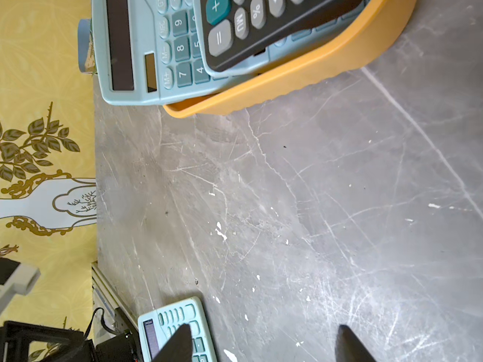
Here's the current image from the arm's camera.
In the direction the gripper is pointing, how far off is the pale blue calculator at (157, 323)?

214 millimeters

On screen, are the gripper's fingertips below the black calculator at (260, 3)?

Yes

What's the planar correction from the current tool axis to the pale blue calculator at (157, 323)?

Left: 165 millimeters and down: 269 millimeters

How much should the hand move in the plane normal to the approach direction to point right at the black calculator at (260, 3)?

Left: 1 millimeter and up: 117 millimeters

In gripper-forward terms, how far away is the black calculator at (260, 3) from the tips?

130 millimeters

